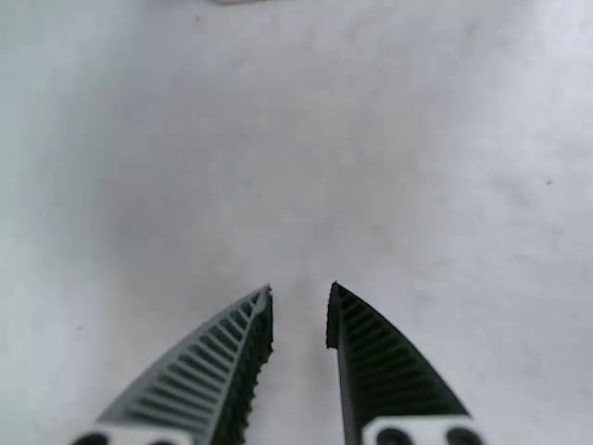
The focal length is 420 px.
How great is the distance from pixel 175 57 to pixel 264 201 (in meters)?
0.080

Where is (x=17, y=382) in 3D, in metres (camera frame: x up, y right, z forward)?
(-0.076, -0.135, 0.201)

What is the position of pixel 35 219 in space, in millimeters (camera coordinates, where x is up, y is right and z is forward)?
(2, -129, 207)

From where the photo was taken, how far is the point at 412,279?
5.92 inches

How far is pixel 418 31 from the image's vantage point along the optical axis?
0.158 meters

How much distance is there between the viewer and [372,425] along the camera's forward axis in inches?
2.92

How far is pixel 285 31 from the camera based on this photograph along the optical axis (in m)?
0.174

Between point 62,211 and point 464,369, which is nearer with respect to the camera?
point 464,369

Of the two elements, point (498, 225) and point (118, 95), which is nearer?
point (498, 225)

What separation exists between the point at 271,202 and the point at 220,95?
0.054 metres

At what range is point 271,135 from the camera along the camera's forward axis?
0.173 m

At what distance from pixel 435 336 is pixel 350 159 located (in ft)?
0.234

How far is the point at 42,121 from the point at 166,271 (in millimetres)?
105

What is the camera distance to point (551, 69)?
143 mm

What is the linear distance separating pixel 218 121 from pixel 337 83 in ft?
0.176

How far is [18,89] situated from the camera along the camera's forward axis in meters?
0.216

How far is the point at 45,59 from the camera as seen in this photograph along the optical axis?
0.214 meters

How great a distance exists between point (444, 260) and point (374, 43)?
8.7 centimetres

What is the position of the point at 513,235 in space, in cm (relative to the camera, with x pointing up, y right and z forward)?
(-0.4, 7.3, 14.2)

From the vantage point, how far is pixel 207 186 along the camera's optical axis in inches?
7.08

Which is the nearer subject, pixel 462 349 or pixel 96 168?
pixel 462 349
